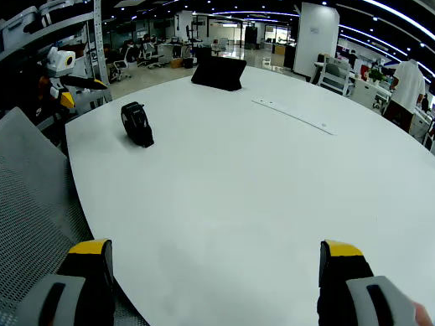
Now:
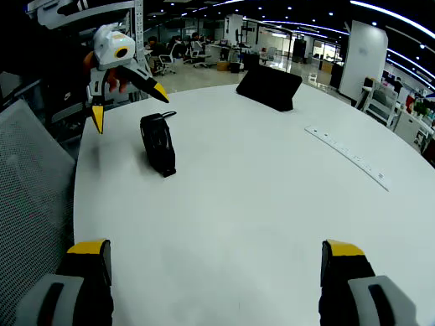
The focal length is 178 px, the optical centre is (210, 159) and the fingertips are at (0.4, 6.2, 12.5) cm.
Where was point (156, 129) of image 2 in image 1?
[135, 110]
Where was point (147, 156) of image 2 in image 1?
[129, 137]
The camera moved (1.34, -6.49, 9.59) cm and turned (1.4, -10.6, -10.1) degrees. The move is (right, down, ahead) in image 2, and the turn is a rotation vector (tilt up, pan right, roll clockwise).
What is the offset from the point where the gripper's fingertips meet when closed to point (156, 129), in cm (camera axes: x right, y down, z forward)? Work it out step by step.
In image 1: (135, 110)
Lens distortion: too large to triangulate
Depth by eye ≈ 28.2 cm
Right of the camera ≈ -9.0 cm
Down from the camera ≈ -5.0 cm
Offset = (right, down, depth) − fingertips = (-9.0, -5.0, 28.2) − (0.4, 6.2, 12.5) = (-9.4, -11.2, 15.7) cm
Is that point where the fingertips would close? no
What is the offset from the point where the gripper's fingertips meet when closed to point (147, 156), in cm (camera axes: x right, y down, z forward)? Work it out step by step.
In image 1: (129, 137)
Lens distortion: too large to triangulate
Depth by eye ≈ 32.9 cm
Right of the camera ≈ -12.1 cm
Down from the camera ≈ -0.7 cm
Offset = (right, down, depth) − fingertips = (-12.1, -0.7, 32.9) − (0.4, 6.2, 12.5) = (-12.5, -6.9, 20.4) cm
Is that point where the fingertips would close? no
